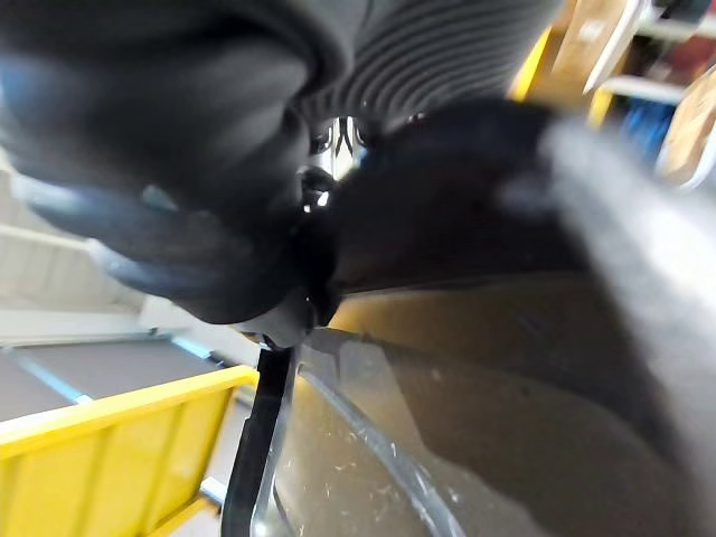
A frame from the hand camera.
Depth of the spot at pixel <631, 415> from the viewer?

7.1 centimetres.

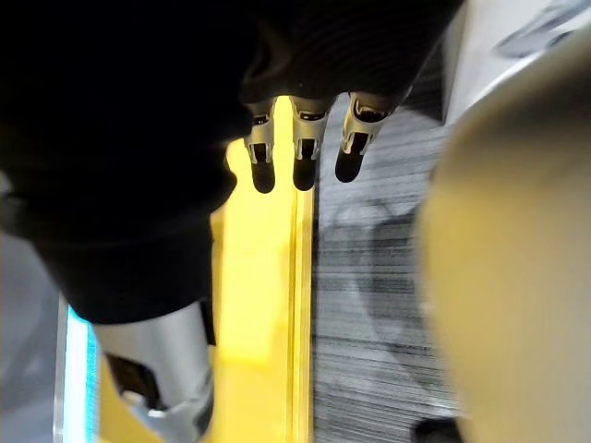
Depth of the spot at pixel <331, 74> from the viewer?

6.9 centimetres.

